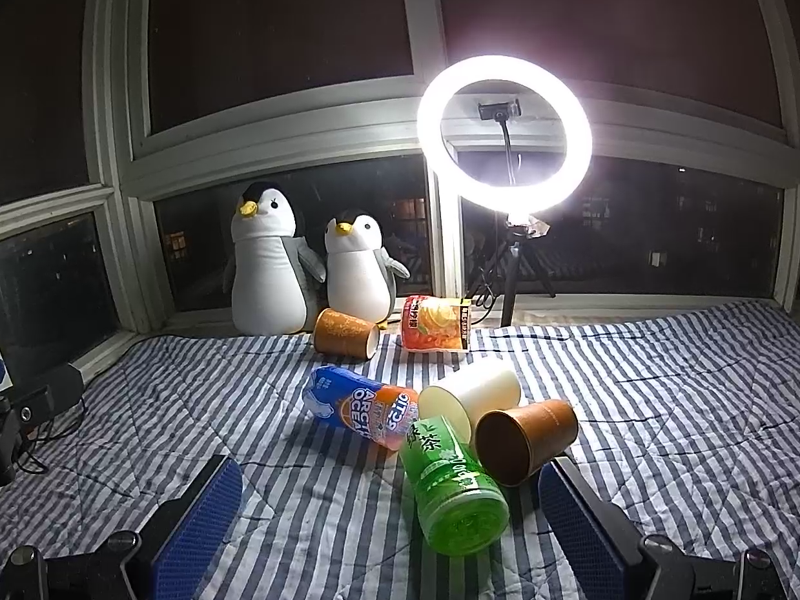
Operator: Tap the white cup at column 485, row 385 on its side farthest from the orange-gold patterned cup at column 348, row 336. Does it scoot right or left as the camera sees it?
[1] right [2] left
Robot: [2]
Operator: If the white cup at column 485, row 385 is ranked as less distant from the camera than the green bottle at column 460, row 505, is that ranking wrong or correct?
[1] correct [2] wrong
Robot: [2]
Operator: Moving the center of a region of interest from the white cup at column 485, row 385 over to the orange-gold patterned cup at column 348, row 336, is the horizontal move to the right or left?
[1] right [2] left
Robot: [2]
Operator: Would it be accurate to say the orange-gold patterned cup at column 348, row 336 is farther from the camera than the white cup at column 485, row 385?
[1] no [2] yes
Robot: [2]
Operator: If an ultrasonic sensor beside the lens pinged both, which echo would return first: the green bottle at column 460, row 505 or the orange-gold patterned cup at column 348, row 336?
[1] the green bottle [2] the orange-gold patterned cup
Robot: [1]
